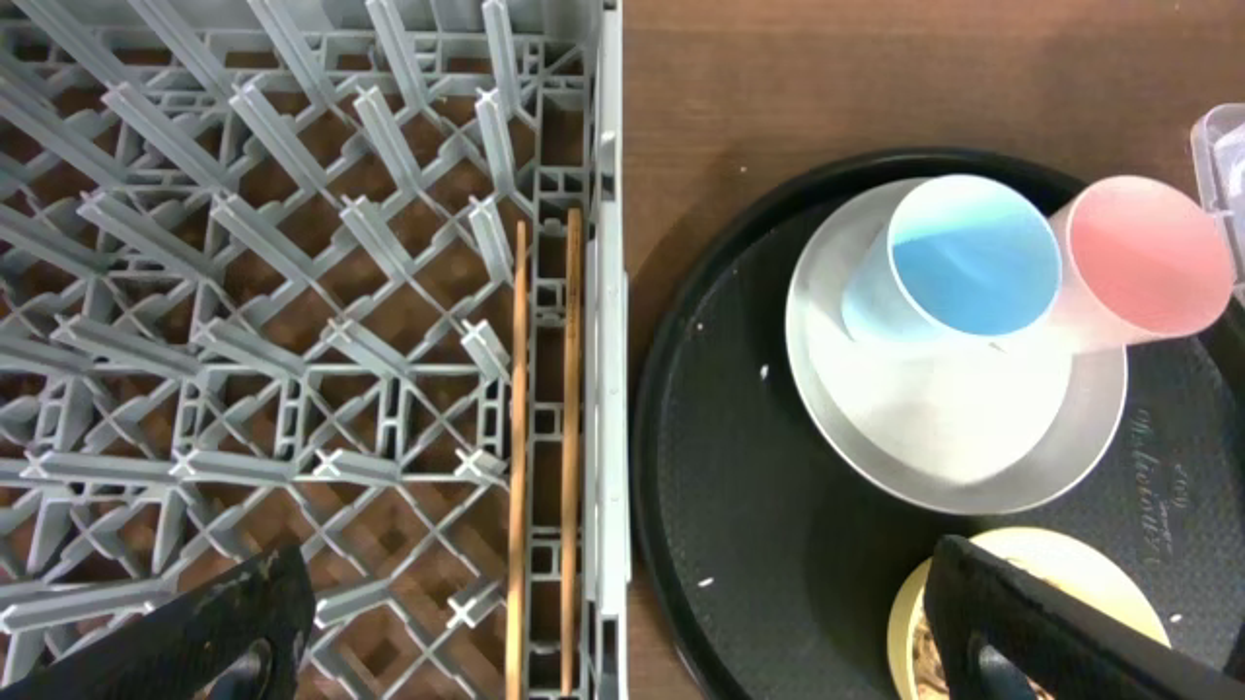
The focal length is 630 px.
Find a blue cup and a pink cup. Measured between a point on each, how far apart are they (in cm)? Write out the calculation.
Blue cup: at (954, 284), depth ≈ 30.9 cm
Pink cup: at (1142, 245), depth ≈ 28.3 cm
Offset in the image plane ≈ 7.5 cm
Depth offset = 30.9 − 28.3 = 2.6 cm
Distance = √(offset in the image plane² + depth offset²) = √(7.5² + 2.6²) = 7.9 cm
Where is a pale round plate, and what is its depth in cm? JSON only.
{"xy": [965, 428], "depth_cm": 34.3}
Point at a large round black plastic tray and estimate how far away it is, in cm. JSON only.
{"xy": [784, 547], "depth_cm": 32.4}
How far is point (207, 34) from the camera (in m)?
0.366
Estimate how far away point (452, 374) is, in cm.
32.5
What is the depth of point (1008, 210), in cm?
28.4
